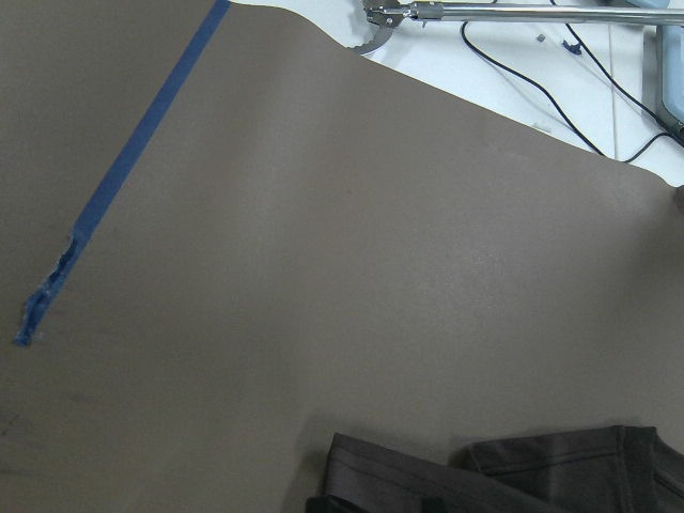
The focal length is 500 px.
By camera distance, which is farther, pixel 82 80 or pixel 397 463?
pixel 82 80

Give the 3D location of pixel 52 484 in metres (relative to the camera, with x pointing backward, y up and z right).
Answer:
(-0.199, -0.091, -0.117)

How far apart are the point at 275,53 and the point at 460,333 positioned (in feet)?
0.72

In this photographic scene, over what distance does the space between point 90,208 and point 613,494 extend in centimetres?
31.3

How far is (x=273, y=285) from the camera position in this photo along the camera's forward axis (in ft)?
0.86

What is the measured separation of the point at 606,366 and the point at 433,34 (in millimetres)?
416

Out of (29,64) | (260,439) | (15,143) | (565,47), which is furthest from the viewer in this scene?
(565,47)

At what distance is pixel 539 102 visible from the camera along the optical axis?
0.56 metres

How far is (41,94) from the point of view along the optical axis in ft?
0.90

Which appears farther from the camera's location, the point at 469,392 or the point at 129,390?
the point at 469,392

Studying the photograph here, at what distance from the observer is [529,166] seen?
356 mm

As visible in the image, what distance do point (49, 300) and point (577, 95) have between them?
0.58 metres

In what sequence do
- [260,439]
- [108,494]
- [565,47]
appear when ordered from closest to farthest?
[108,494], [260,439], [565,47]

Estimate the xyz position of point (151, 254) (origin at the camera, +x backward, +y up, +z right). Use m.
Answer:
(-0.251, 0.002, -0.097)

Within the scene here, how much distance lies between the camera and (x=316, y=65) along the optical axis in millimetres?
341

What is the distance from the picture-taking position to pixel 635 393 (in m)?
0.30

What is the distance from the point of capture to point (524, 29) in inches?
24.24

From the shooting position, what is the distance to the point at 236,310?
0.825 feet

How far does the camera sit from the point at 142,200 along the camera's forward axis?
0.26m

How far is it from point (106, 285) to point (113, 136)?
89 mm

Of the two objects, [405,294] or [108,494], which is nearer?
[108,494]

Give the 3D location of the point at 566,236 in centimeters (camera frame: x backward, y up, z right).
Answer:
(-33.6, 1.5, 15.2)

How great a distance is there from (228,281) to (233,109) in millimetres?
115
